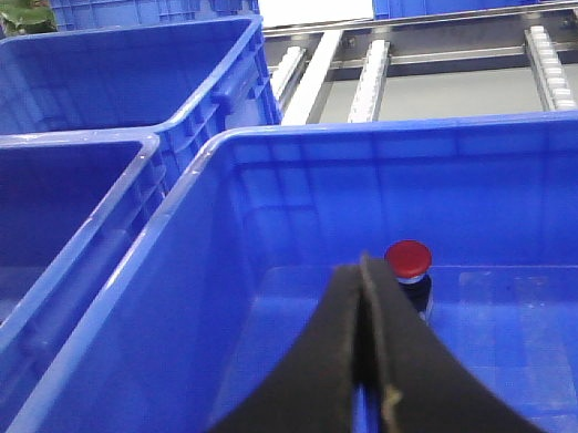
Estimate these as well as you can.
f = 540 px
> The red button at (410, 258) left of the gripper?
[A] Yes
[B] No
[B] No
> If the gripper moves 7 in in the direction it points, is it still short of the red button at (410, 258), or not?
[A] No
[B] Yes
[B] Yes
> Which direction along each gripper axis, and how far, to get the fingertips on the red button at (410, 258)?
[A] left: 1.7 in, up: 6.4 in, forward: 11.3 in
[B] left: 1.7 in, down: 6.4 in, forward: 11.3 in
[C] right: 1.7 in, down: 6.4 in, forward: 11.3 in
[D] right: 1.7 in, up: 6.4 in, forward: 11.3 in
[C] right: 1.7 in, down: 6.4 in, forward: 11.3 in
